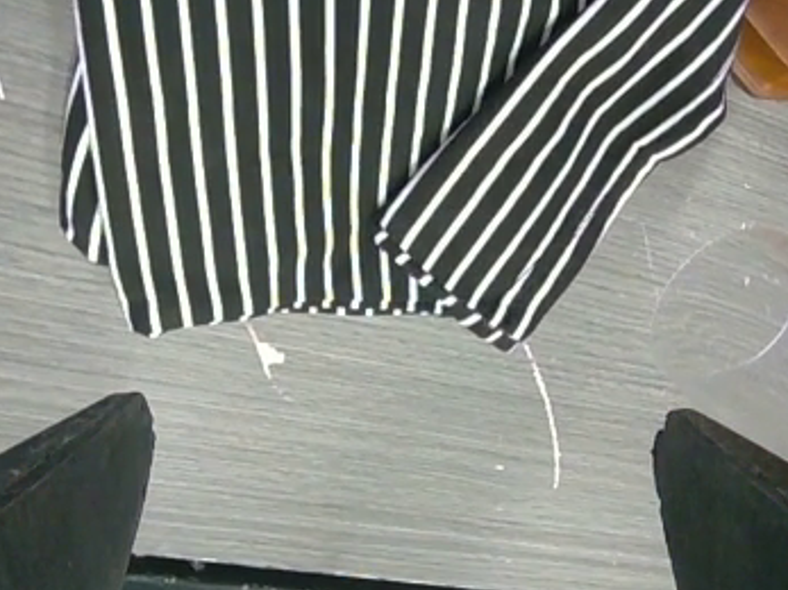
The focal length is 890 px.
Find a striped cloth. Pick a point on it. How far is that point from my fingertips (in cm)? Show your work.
Where the fingertips would meet: at (400, 414), depth: about 14.9 cm
Striped cloth: at (409, 12), depth: about 24.7 cm
Ahead = object depth - fingertip depth = 24.7 - 14.9 = 9.8 cm
Right of the fingertips: about 0.1 cm
Down from the fingertips: about -10.1 cm
Straight-line distance = sqrt(ahead^2 + right^2 + down^2) = sqrt(9.8^2 + 0.1^2 + (-10.1)^2) = 14.1 cm
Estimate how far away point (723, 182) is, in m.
0.324
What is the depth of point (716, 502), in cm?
12.1
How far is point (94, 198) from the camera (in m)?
0.255
